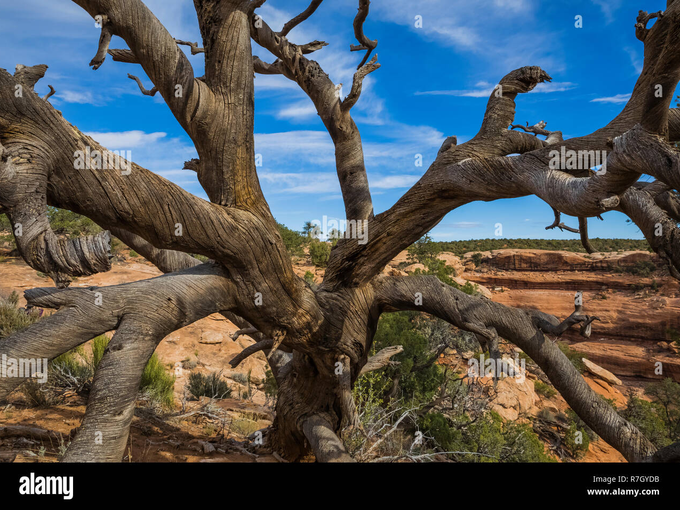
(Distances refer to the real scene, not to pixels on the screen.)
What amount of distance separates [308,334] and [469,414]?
6.27 m

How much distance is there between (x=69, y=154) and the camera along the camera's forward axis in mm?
2257

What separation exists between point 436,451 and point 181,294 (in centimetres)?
522

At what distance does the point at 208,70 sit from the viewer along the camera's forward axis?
10.3ft

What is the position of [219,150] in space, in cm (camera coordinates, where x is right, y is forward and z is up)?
(-89, 304, 77)

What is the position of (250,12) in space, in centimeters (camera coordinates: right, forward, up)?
(-69, 317, 187)

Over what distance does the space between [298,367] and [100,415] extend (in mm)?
2129

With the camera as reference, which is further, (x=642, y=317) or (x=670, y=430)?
(x=642, y=317)

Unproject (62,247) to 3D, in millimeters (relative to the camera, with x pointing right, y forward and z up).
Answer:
(-1430, 2118, 40)

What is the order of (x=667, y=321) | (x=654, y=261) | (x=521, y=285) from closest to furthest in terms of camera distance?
(x=654, y=261), (x=667, y=321), (x=521, y=285)

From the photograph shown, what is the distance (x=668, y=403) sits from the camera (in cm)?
1306

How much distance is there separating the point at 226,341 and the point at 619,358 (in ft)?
63.0

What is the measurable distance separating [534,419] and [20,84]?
12.0 metres

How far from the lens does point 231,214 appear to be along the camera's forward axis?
9.58 ft

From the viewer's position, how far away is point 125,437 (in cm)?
234

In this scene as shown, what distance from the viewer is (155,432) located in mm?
4843

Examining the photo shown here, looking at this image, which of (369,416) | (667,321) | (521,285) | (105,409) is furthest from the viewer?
(521,285)

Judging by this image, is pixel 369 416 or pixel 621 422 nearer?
pixel 621 422

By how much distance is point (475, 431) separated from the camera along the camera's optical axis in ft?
23.5

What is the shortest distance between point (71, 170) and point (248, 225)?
1.10 m

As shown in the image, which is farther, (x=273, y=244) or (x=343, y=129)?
(x=343, y=129)

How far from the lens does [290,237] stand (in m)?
22.3

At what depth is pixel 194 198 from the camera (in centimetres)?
271
